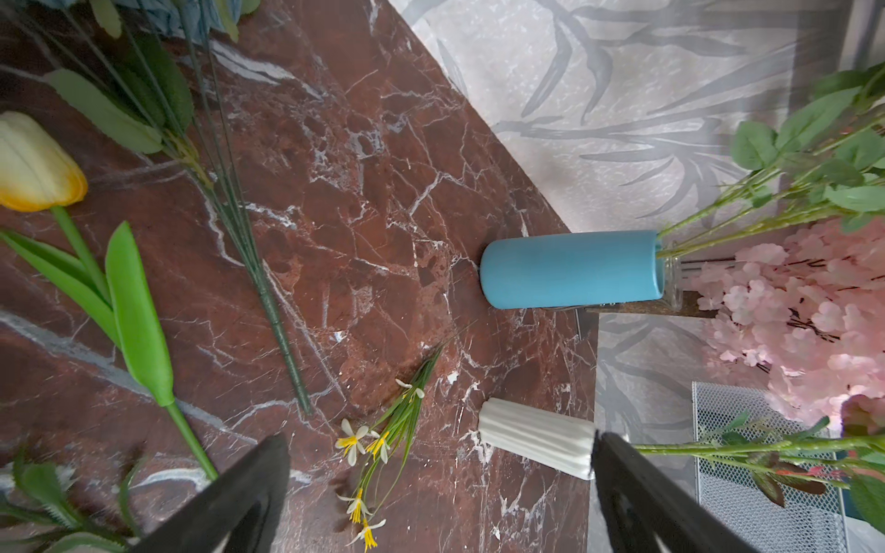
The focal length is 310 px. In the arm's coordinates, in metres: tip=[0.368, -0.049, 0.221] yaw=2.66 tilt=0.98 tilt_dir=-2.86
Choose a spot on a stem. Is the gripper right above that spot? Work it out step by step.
Stem: pixel (173, 409)
Going straight down, the gripper lands at: (240, 376)
Gap right in the image ≈ -0.038 m
Gap up in the image ≈ -0.015 m
Image right, in the arm's axes = (cos(yaw), sin(yaw)) = (cos(2.66), sin(2.66)) = (-0.886, 0.463)
Image up, in the arm's axes = (-sin(yaw), cos(yaw)) = (-0.463, -0.886)
Move = gap right * image right + gap up * image up = -0.038 * (-0.886, 0.463) + (-0.015) * (-0.463, -0.886) = (0.041, -0.004) m
New position = tip + move = (0.368, -0.049) + (0.041, -0.004) = (0.409, -0.053) m
Length of the move = sqrt(0.041^2 + (-0.004)^2) = 0.041 m
Lined up (within 0.02 m)? 0.041 >= 0.02, so no
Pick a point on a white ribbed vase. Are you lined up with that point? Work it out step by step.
White ribbed vase: pixel (545, 436)
Going straight down, the gripper lands at: (240, 376)
Gap right in the image ≈ 0.288 m
Gap up in the image ≈ -0.087 m
Image right, in the arm's axes = (cos(yaw), sin(yaw)) = (cos(2.66), sin(2.66)) = (-0.886, 0.463)
Image up, in the arm's axes = (-sin(yaw), cos(yaw)) = (-0.463, -0.886)
Move = gap right * image right + gap up * image up = 0.288 * (-0.886, 0.463) + (-0.087) * (-0.463, -0.886) = (-0.215, 0.210) m
New position = tip + move = (0.368, -0.049) + (-0.215, 0.210) = (0.153, 0.161) m
Length of the move = sqrt((-0.215)^2 + 0.210^2) = 0.301 m
Lined up (within 0.02 m)? 0.301 >= 0.02, so no
